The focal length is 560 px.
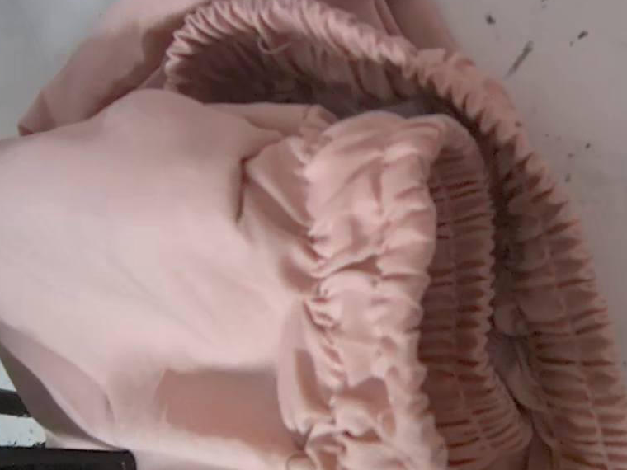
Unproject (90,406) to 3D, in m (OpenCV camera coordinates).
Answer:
(-0.074, 0.057, 0.220)

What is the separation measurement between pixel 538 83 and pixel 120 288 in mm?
128

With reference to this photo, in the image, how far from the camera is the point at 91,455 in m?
0.246

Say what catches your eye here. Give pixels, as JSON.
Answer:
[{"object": "gathered waistband", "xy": [396, 287]}]

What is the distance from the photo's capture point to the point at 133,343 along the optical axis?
188 mm

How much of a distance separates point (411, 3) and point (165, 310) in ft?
0.350

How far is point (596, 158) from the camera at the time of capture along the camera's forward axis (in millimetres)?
133

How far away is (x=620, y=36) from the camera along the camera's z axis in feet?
0.415

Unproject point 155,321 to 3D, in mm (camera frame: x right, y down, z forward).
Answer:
(-41, 23, 172)

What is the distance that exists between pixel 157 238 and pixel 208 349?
3.2cm

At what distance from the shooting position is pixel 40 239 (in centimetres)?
19.4

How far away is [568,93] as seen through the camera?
0.137m

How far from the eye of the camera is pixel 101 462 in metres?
0.246

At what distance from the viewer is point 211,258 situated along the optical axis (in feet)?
0.452
